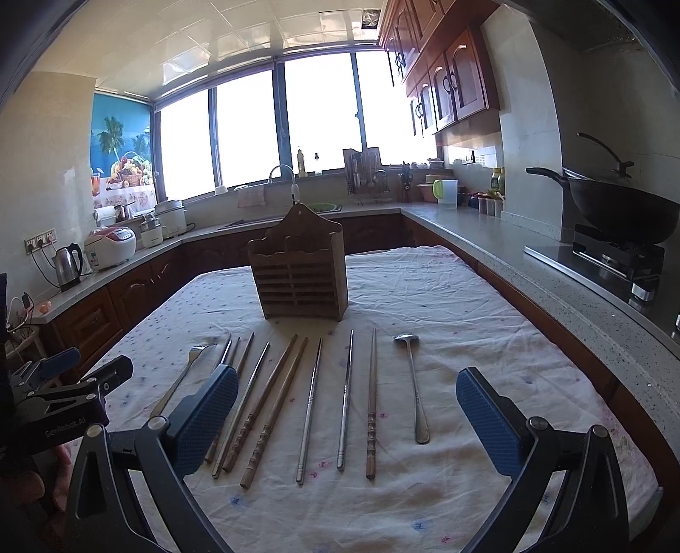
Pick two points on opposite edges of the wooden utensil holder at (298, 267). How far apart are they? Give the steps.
Physical span ≈ 18.9 cm
Edges: (292, 206), (301, 316)
Span in the image = sqrt((301 - 292)^2 + (316 - 206)^2) = 110 px
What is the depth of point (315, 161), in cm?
195.2
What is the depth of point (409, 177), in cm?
169.3
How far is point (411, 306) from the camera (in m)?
0.439
